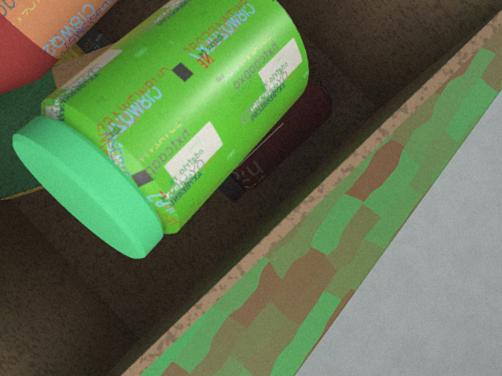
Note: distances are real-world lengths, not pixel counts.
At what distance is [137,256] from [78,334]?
0.160 m

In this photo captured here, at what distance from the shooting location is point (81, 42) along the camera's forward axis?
1.261ft

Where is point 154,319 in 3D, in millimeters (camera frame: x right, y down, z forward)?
(-83, 114, 400)

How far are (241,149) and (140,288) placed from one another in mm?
238

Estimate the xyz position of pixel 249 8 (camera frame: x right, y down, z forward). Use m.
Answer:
(-0.001, -0.079, 0.203)

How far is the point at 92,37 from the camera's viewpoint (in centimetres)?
38.5

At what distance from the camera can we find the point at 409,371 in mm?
1231

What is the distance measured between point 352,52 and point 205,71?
0.212m

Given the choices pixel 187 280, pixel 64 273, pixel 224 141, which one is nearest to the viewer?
pixel 224 141

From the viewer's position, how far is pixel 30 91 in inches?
11.79

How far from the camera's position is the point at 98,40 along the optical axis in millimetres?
385

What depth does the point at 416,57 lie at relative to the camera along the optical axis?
296mm

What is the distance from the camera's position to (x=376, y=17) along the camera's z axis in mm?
298

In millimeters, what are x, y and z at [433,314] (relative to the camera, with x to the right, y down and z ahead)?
(489, 340, 1240)

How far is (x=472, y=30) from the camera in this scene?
235mm

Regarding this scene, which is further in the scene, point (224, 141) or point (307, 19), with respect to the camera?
point (307, 19)

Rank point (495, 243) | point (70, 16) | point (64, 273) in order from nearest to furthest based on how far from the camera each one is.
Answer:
point (70, 16) < point (64, 273) < point (495, 243)

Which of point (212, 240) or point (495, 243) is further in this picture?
point (495, 243)

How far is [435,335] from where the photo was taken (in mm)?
1236

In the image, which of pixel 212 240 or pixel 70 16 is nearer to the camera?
pixel 70 16

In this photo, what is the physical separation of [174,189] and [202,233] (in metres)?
0.227

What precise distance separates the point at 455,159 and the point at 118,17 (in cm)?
108.8

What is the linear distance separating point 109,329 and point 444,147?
12.74 inches
